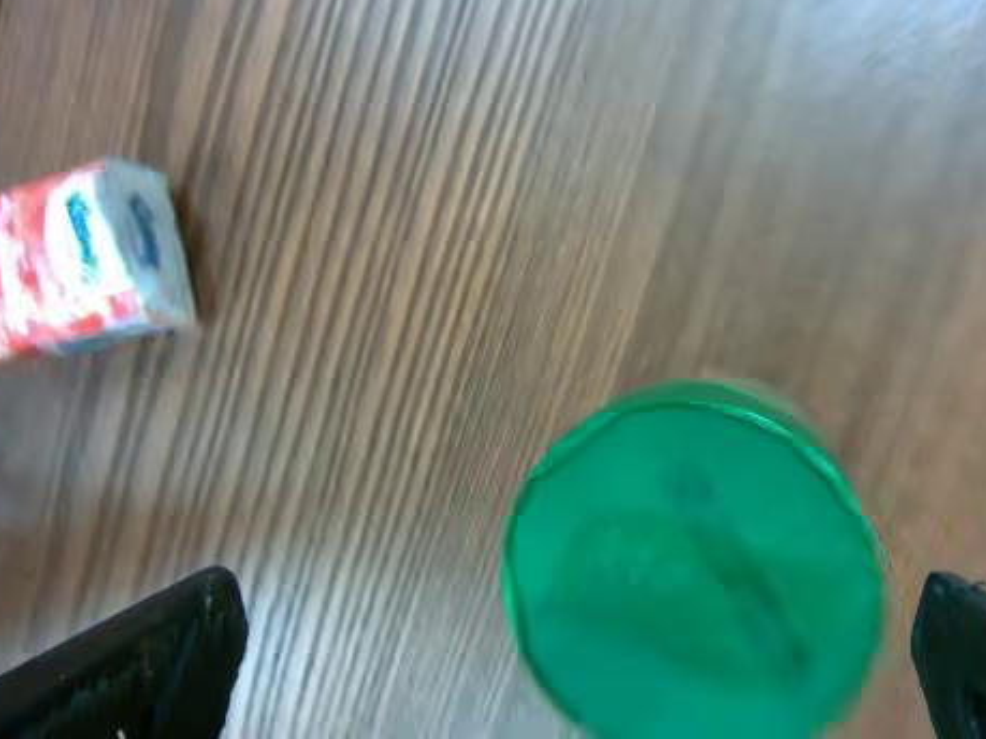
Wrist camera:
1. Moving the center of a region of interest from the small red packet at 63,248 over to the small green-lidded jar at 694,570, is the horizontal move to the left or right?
right
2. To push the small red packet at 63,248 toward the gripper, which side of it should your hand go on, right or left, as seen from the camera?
left
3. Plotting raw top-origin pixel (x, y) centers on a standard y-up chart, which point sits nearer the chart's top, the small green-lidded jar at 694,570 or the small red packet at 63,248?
the small green-lidded jar
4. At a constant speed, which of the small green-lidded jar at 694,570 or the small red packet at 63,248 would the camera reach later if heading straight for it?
the small red packet
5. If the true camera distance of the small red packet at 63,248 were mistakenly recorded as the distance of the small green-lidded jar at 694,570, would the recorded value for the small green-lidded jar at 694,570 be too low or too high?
too high
